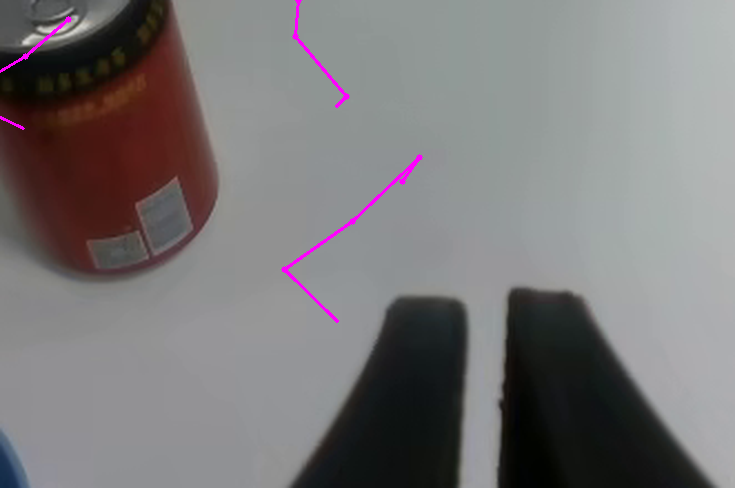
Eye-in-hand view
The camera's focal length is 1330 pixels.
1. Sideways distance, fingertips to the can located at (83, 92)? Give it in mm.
Left: 105 mm
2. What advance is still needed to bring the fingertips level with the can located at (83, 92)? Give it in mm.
245 mm
